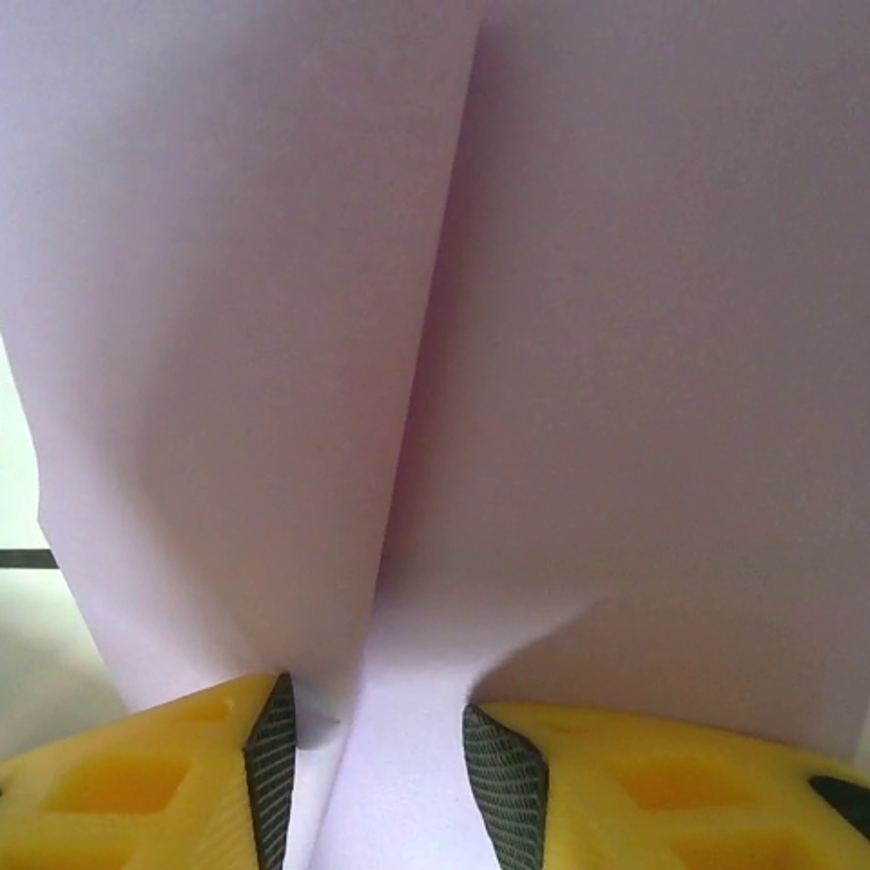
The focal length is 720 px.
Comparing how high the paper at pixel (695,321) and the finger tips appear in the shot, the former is higher.
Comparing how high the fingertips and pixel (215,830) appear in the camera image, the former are higher.
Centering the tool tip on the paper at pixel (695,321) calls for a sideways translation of 2.2 centimetres right.
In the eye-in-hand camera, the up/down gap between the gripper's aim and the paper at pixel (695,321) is 5.6 centimetres up.
